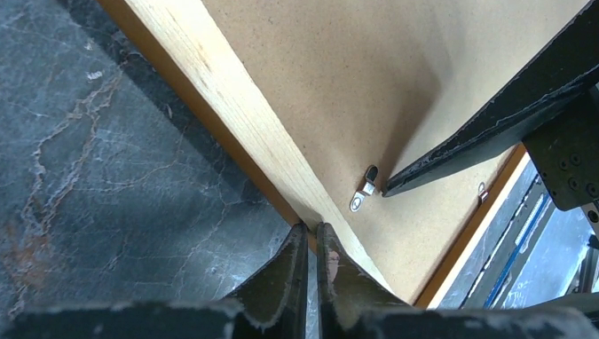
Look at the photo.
3D dist pixel (171, 279) to pixel (460, 227) (inches): 8
3D dist pixel (587, 311) to pixel (482, 266) (inches): 10
3D dist pixel (560, 53) to pixel (385, 276) (inches): 5
